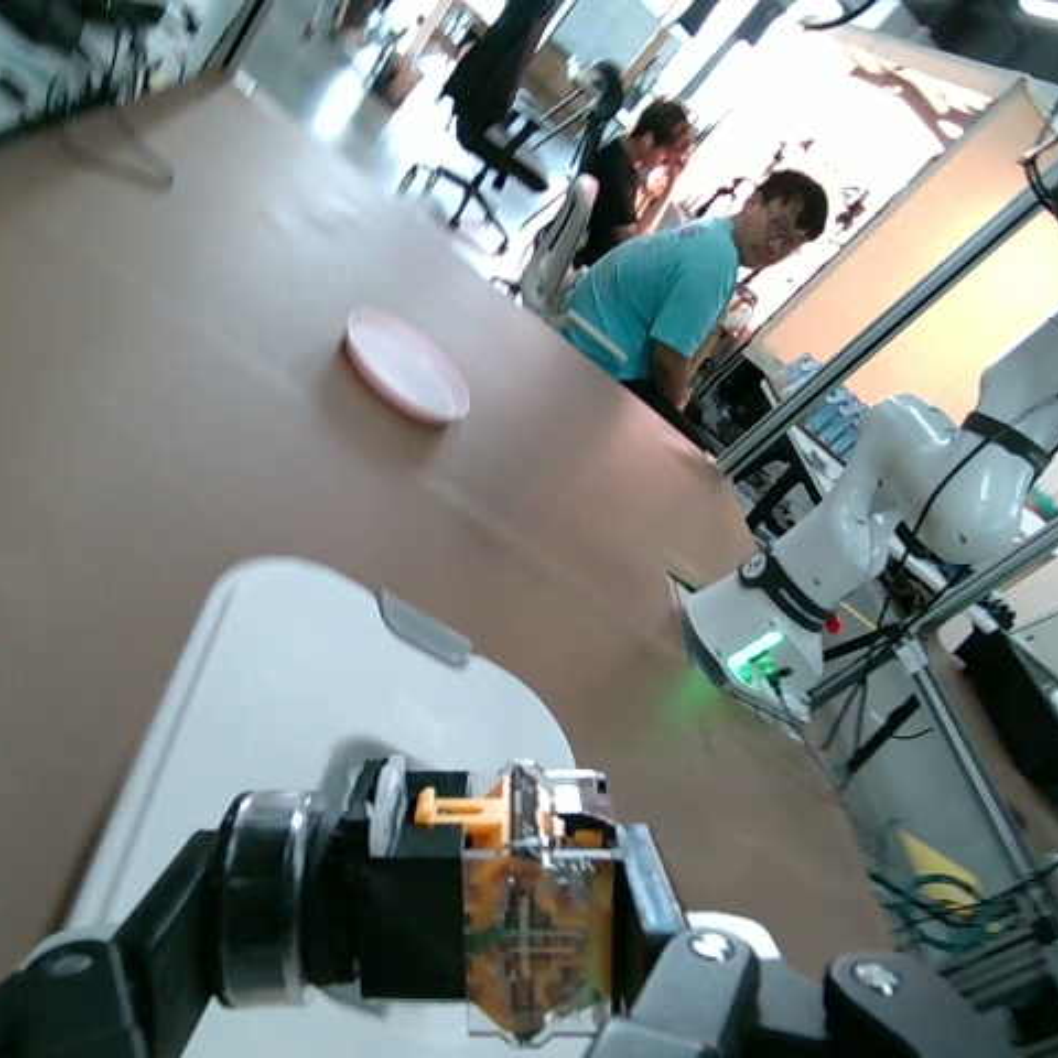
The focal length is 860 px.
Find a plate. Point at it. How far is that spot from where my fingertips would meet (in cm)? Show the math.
Where the fingertips would meet: pixel (422, 861), depth ≈ 16.4 cm
Plate: pixel (404, 364), depth ≈ 106.4 cm
Ahead = object depth − fingertip depth = 106.4 − 16.4 = 90.0 cm
Right of the fingertips ≈ -7.9 cm
Down from the fingertips ≈ -27.9 cm
Total distance = √(ahead² + right² + down²) = √(90.0² + (-7.9)² + (-27.9)²) = 94.6 cm
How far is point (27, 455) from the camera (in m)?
0.598
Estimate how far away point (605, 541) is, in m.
1.162
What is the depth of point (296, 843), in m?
0.138
